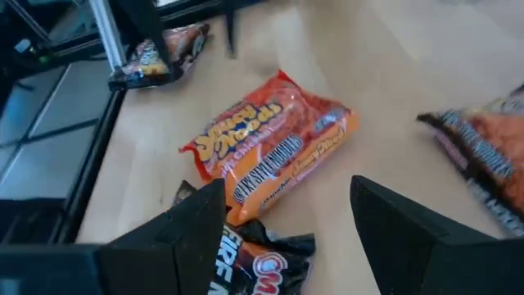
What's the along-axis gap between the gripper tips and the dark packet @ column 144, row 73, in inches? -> 10.7in
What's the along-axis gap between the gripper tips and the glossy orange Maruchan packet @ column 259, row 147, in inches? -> 3.9in
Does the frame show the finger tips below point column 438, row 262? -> no
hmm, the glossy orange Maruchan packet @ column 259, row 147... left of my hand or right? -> left
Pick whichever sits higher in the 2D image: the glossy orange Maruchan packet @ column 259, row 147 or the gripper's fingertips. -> the glossy orange Maruchan packet @ column 259, row 147
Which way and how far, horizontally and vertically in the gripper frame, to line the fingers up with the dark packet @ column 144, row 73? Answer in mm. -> 167mm to the left and 24mm up
